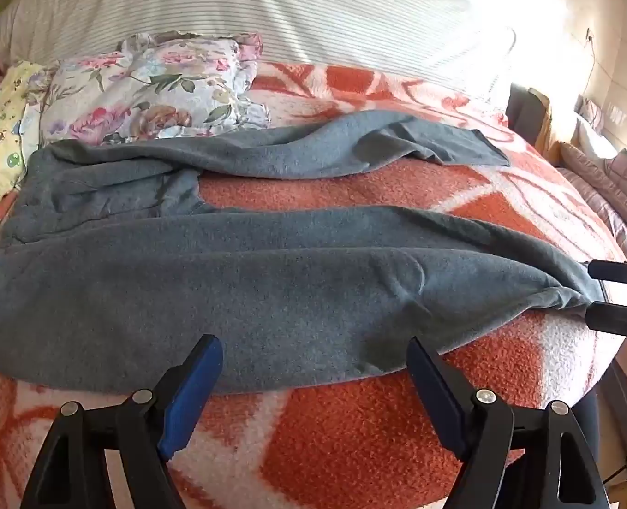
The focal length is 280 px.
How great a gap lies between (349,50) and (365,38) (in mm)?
56

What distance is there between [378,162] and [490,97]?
0.75m

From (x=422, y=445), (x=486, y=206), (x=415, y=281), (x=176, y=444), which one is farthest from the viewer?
(x=486, y=206)

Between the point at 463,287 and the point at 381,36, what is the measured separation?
2.189 ft

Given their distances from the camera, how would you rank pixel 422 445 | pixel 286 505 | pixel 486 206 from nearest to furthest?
pixel 286 505, pixel 422 445, pixel 486 206

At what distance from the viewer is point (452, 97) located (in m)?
0.71

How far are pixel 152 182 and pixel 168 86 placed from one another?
0.21 m

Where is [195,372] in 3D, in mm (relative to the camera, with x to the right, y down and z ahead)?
(-40, 40, 85)

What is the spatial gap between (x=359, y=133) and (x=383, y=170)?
0.09m

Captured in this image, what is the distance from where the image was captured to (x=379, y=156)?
410mm

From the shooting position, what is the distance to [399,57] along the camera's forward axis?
0.61 metres

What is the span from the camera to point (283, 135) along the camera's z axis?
0.41 m

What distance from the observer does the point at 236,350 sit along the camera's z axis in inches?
8.49

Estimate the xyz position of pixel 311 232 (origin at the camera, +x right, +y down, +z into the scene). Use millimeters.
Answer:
(-2, -23, 293)

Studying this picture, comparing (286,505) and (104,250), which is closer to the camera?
(286,505)

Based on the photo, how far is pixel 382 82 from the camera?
64.0cm

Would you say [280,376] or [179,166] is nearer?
[280,376]

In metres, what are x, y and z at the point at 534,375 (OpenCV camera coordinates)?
(0.228, 0.123, 0.207)

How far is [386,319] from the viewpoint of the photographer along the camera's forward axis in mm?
243

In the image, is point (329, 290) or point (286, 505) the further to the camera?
point (329, 290)

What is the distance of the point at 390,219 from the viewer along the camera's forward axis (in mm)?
309

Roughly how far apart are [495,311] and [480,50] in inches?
35.11

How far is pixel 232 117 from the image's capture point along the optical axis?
0.45 meters
